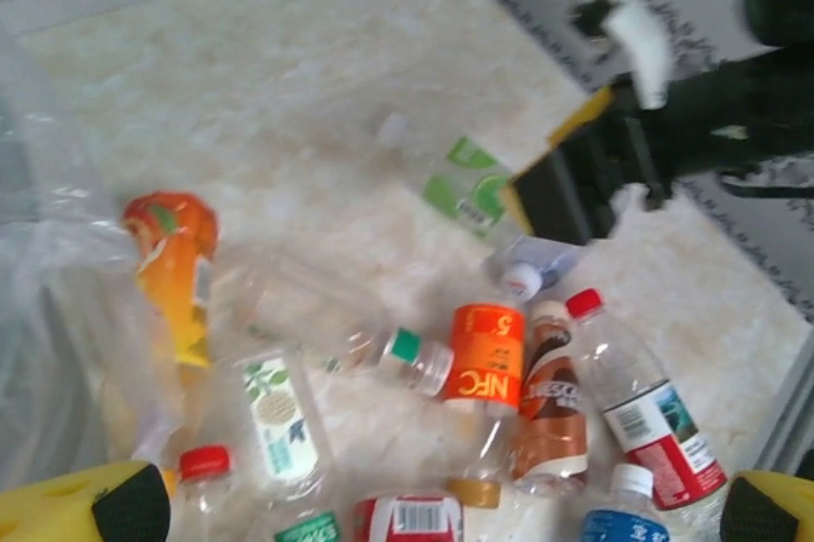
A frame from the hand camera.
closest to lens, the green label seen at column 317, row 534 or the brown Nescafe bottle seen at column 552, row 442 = green label
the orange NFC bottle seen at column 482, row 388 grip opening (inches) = 2.1
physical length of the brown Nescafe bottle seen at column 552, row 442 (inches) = 6.5
